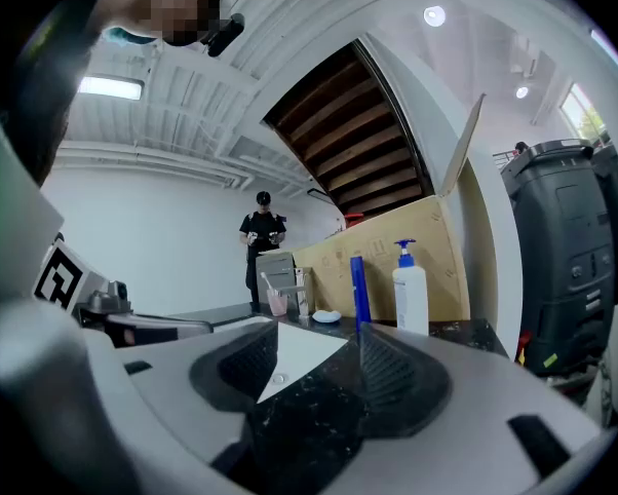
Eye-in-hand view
At what distance from the camera does the surface at (255, 202) appear, in metres? 2.87
How far away from the viewer does the blue bottle at (357, 287) sit, in metres? 0.34
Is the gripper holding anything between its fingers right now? No, the gripper's fingers are open with nothing held between them.
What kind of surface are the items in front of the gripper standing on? They are standing on a dark, speckled countertop that looks like polished stone.
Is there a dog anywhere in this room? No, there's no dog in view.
